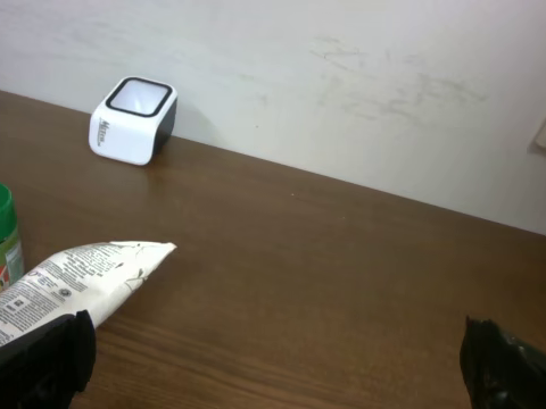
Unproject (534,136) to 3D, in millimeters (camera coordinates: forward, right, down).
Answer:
(568, 403, -104)

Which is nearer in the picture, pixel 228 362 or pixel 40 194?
pixel 228 362

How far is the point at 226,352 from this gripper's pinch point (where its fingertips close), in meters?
0.21

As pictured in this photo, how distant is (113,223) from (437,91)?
487 millimetres

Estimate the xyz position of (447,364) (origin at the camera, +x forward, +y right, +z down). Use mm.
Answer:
(332, 157, 144)

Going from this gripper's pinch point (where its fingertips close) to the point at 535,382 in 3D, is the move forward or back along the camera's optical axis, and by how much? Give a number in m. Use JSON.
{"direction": "back", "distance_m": 0.026}

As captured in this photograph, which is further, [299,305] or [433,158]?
[433,158]

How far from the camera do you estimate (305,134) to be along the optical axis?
0.61 metres

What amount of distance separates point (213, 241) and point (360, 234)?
0.669 feet

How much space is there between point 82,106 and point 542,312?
742 millimetres

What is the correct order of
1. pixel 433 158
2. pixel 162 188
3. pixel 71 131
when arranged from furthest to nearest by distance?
pixel 433 158, pixel 71 131, pixel 162 188

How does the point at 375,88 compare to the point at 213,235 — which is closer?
the point at 213,235

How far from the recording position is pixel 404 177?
62.5 centimetres

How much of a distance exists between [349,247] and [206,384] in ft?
0.85

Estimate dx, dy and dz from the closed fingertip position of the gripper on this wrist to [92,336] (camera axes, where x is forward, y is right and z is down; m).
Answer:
(0.002, -0.046, 0.001)

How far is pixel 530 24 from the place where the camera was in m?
0.50

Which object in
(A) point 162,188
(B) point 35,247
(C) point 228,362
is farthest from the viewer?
(A) point 162,188

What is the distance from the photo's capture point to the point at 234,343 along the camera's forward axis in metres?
0.30

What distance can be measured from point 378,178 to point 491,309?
276 millimetres

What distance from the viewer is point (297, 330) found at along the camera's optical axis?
325 mm

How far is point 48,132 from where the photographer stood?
541 mm

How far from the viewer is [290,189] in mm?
565

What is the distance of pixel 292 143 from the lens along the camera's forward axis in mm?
621

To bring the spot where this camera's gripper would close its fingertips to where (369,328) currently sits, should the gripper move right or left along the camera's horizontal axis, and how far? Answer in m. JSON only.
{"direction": "right", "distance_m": 0.092}

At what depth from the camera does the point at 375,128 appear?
59.2 cm

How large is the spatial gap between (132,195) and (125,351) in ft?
0.74

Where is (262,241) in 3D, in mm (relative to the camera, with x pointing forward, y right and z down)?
(431, -13, 43)
